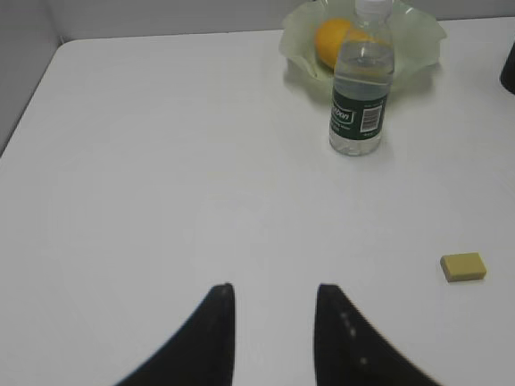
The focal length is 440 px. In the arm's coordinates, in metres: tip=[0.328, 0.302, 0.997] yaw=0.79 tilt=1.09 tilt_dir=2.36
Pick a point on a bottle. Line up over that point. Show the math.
Bottle: pixel (366, 62)
Where the gripper would land: below the image
Offset right in the image: about 0.092 m
Offset up in the image: about 0.319 m
Image right, in the arm's axes = (cos(yaw), sin(yaw)) = (cos(0.79), sin(0.79)) = (0.704, 0.710)
Image up, in the arm's axes = (-sin(yaw), cos(yaw)) = (-0.710, 0.704)
Move = offset right * image right + offset up * image up = 0.092 * (0.704, 0.710) + 0.319 * (-0.710, 0.704) = (-0.162, 0.290) m
Goal = tip + move = (0.328, 0.302) + (-0.162, 0.290) = (0.166, 0.592) m
Distance to move = sqrt((-0.162)^2 + 0.290^2) = 0.332 m
Lined up before moving (within 0.02 m)? 0.332 >= 0.02, so no
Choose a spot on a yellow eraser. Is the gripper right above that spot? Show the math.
Yellow eraser: pixel (463, 267)
Where the gripper would land: below the image
Offset right in the image: about 0.168 m
Offset up in the image: about 0.155 m
Image right, in the arm's axes = (cos(yaw), sin(yaw)) = (cos(0.79), sin(0.79)) = (0.704, 0.710)
Image up, in the arm's axes = (-sin(yaw), cos(yaw)) = (-0.710, 0.704)
Move = offset right * image right + offset up * image up = 0.168 * (0.704, 0.710) + 0.155 * (-0.710, 0.704) = (0.008, 0.228) m
Goal = tip + move = (0.328, 0.302) + (0.008, 0.228) = (0.336, 0.530) m
Distance to move = sqrt(0.008^2 + 0.228^2) = 0.228 m
Lined up (within 0.02 m)? 0.228 >= 0.02, so no
